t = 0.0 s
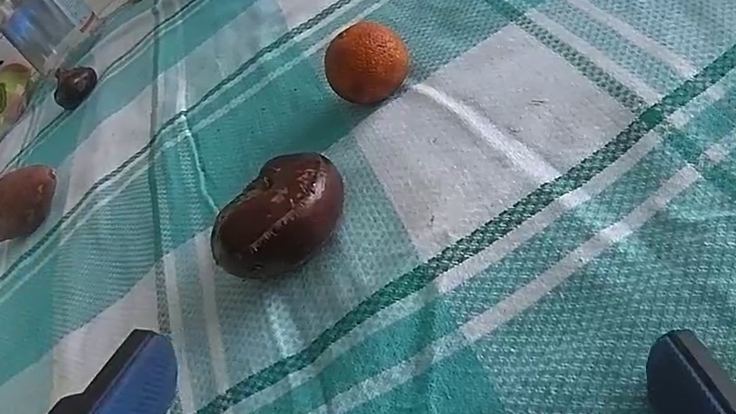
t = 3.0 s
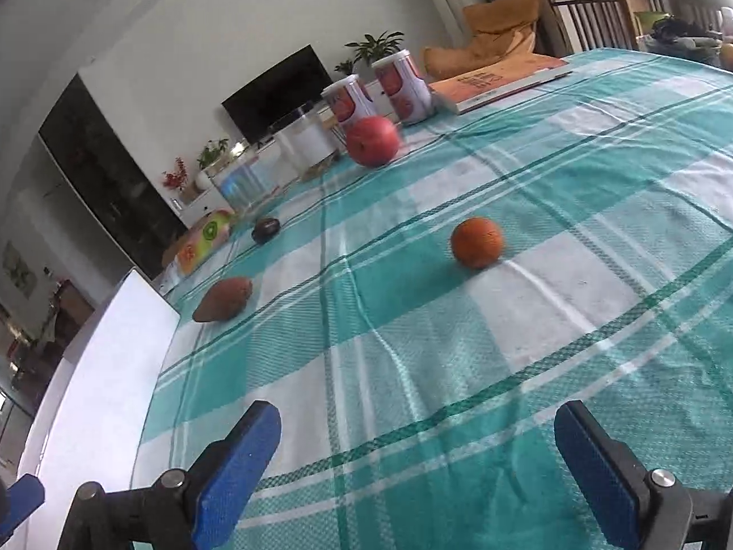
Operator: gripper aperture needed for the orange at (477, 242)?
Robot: 33 millimeters
